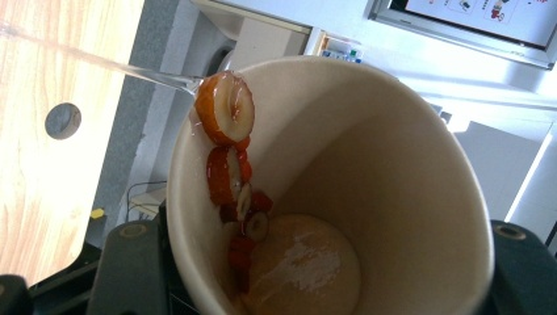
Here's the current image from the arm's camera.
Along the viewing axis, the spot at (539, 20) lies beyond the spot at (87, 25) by 846 mm.
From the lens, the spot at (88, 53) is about 365 mm away.
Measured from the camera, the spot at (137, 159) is 1551 mm away.
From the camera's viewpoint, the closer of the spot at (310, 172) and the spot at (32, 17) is the spot at (310, 172).
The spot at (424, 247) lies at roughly 82 mm from the camera.
